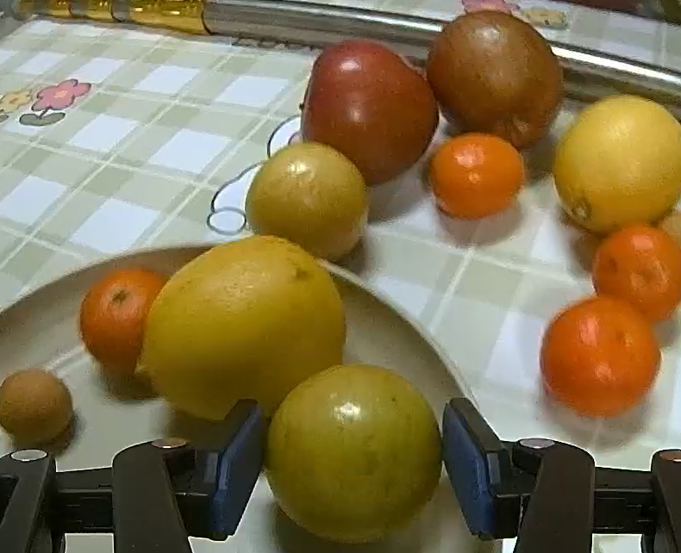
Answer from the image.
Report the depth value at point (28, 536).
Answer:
64 millimetres.
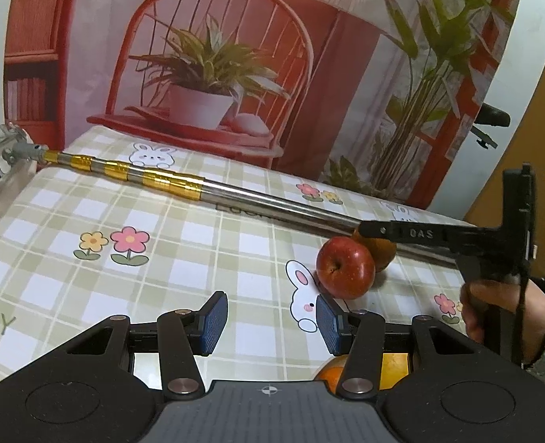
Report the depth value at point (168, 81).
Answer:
544 millimetres.
